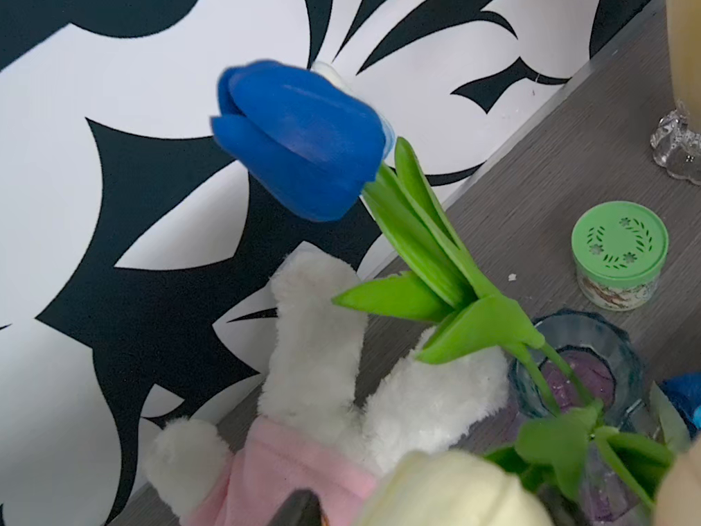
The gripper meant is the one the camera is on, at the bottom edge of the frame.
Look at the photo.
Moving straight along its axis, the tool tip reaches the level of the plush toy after 6 inches.
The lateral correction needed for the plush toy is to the left.
